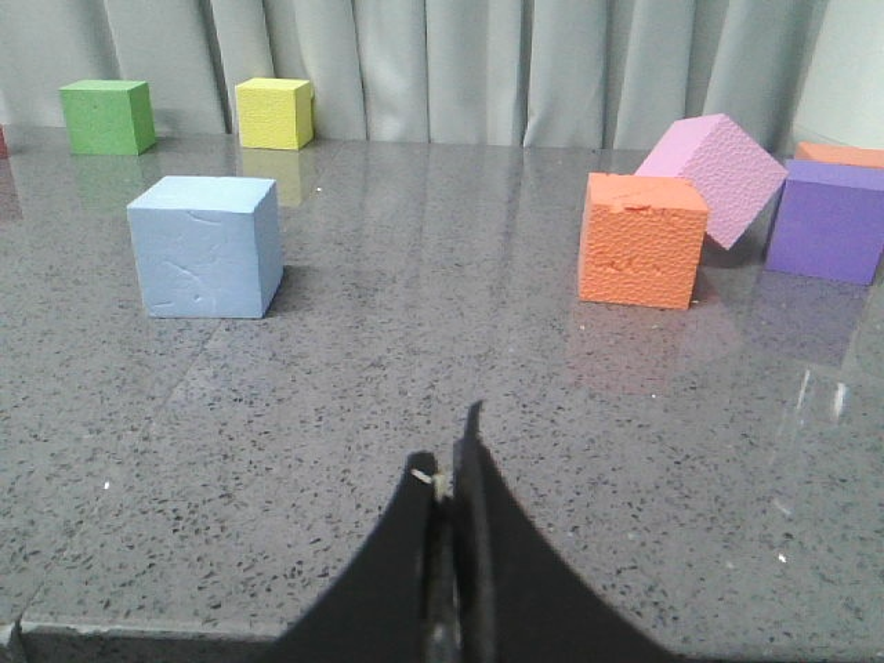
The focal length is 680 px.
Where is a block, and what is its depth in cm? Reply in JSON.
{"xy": [207, 247], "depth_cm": 34.0}
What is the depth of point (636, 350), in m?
0.34
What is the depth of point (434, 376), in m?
0.31
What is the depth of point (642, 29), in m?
0.69
